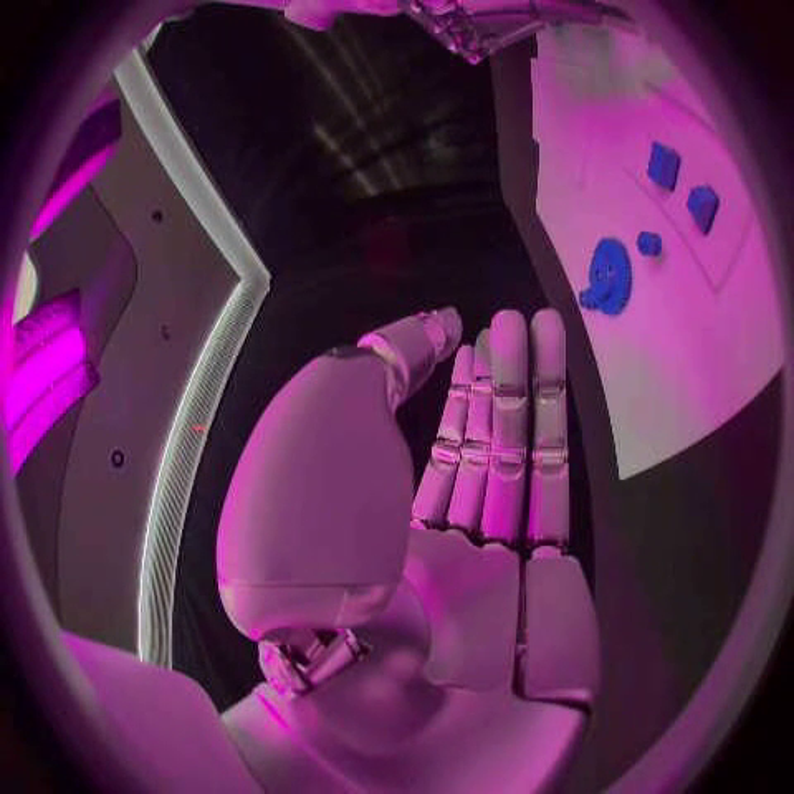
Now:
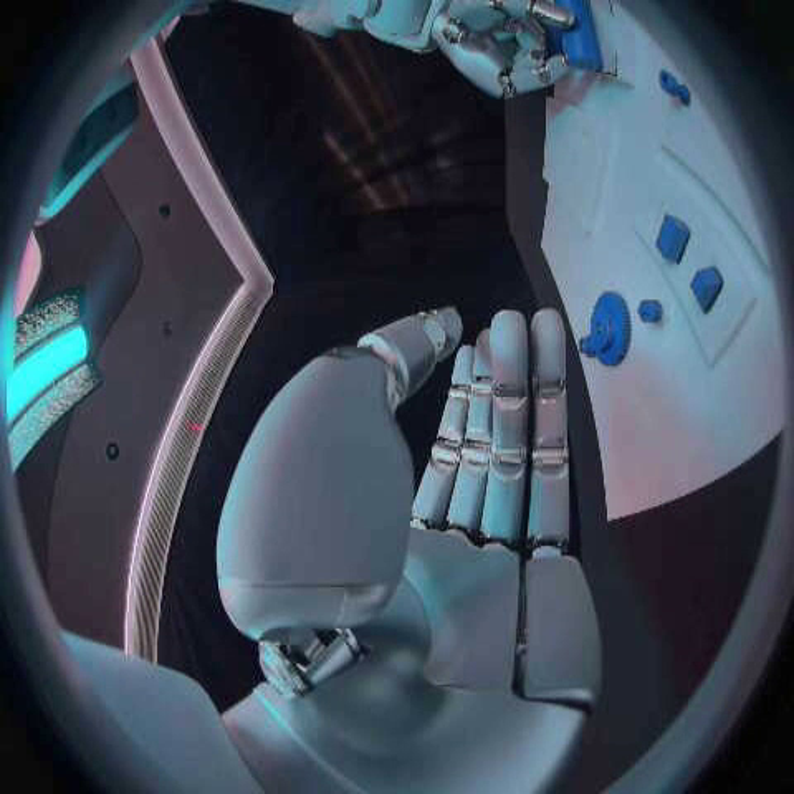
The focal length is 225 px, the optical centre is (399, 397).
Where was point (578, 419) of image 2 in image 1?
[583, 379]
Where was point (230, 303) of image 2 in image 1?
[228, 302]
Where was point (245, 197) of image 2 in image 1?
[237, 196]
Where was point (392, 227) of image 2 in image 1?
[386, 212]
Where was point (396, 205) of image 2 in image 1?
[388, 190]
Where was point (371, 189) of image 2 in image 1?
[362, 175]
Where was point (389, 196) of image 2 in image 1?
[381, 180]
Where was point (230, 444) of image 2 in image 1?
[234, 441]
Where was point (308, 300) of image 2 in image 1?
[305, 292]
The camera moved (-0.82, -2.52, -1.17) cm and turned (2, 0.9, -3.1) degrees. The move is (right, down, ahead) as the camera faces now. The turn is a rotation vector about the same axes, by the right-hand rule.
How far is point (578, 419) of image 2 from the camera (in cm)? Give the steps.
Match in image 1: (583, 379)
Lens distortion: too large to triangulate
Depth ≈ 28.2 cm
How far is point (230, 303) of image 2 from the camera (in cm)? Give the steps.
Match in image 1: (228, 302)
Lens distortion: too large to triangulate
Depth ≈ 131.2 cm
